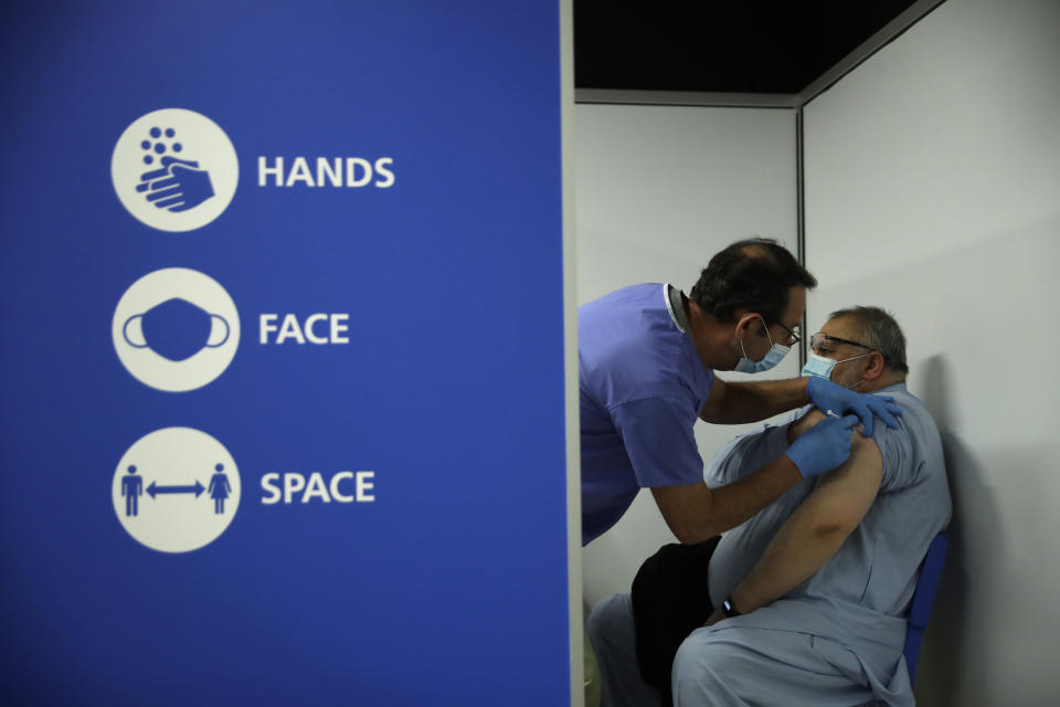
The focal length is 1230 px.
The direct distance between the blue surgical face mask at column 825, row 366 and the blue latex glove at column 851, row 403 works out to 0.23 meters.
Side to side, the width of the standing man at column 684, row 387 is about 0.52 meters.
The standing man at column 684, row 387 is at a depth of 2.32 meters.
